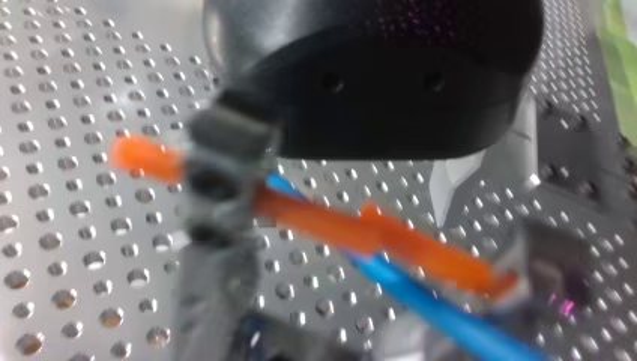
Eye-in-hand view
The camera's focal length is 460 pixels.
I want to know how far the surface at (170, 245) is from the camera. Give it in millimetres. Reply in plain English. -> The depth is 208 mm.
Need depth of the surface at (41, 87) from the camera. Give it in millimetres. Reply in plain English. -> Looks like 246 mm.
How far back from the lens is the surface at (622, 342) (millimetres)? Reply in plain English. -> I'd say 247 mm.
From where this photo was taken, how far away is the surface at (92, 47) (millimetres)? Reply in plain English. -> 274 mm from the camera.
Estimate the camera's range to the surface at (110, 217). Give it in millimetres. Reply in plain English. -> The depth is 208 mm.
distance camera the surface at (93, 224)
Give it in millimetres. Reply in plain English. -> The depth is 204 mm.
